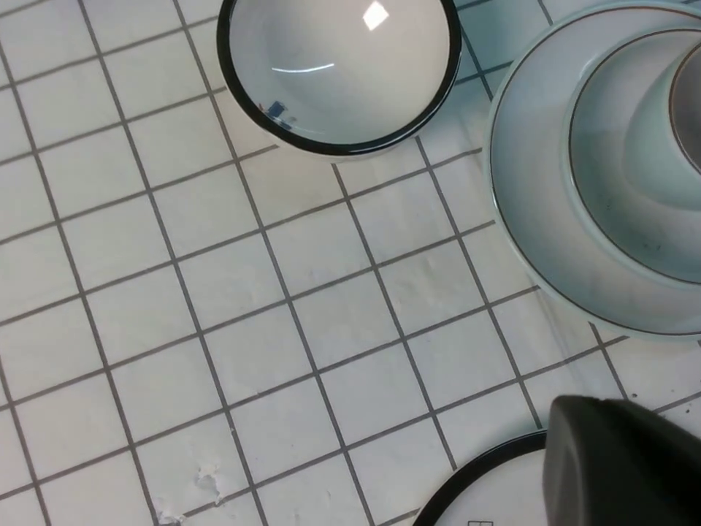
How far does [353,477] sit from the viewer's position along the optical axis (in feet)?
1.045

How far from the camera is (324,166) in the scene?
34.7cm

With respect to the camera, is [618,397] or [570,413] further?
[618,397]

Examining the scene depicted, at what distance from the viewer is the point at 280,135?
296 mm

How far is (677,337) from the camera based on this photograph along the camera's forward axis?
1.060ft

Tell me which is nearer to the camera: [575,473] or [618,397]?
[575,473]

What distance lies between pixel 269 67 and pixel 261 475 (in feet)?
0.646

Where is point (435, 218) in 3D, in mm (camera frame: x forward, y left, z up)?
(344, -44, 23)

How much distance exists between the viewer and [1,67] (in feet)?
1.143

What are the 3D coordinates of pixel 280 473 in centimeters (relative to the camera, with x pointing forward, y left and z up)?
(31.7, 3.4, -10.2)

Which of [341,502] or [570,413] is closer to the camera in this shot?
[570,413]

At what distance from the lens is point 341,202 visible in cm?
34.4

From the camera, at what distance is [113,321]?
32.7cm

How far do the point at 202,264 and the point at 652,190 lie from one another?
0.221 metres

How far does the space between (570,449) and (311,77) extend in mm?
268

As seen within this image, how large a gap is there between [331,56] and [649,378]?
0.749 ft

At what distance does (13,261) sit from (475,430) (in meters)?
0.244

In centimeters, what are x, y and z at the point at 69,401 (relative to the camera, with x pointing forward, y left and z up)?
(31.9, 13.6, -6.7)

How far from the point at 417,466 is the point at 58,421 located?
0.174 m

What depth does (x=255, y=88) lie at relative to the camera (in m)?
0.306

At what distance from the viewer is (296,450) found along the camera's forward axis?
32.0 centimetres
